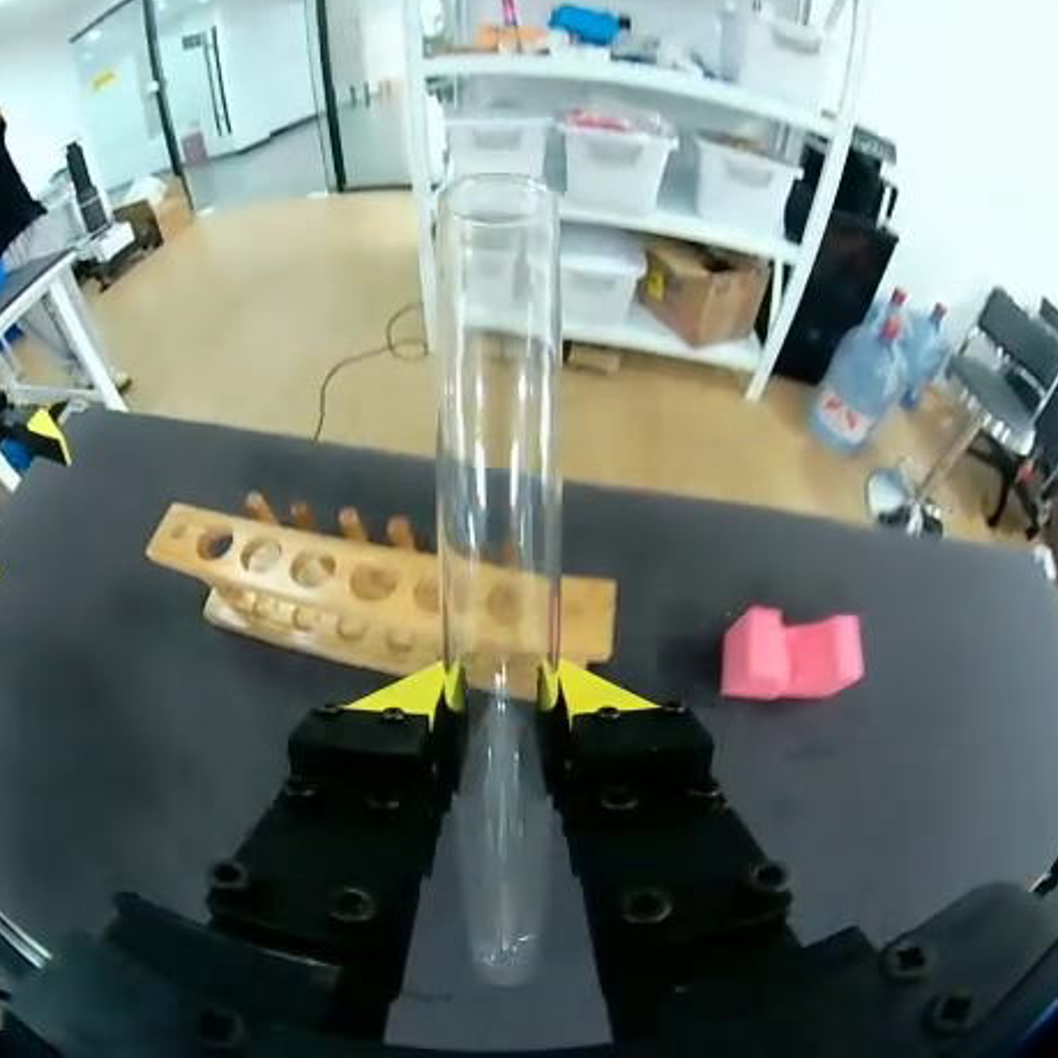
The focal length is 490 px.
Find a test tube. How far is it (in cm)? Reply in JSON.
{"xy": [496, 217], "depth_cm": 9.1}
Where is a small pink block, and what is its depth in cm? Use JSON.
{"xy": [773, 660], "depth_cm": 23.3}
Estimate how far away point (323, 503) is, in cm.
33.2
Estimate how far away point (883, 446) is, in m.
1.456
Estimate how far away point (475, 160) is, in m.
1.082
